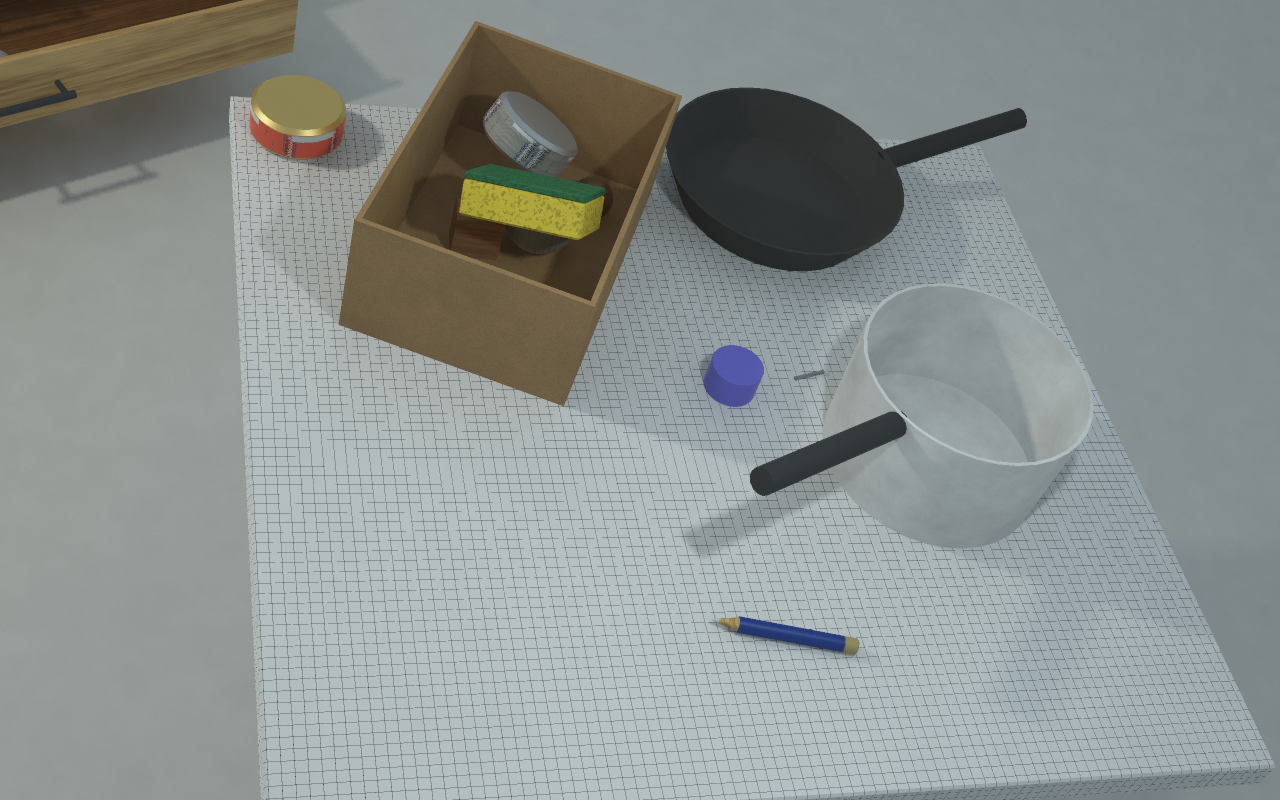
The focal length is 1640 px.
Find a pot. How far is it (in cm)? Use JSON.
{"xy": [959, 397], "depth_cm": 148.3}
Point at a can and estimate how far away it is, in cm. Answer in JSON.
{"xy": [529, 134], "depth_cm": 141.7}
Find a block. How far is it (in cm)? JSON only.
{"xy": [474, 235], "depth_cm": 143.3}
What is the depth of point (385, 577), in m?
1.213
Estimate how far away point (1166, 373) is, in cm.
260.2
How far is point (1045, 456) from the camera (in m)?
1.417
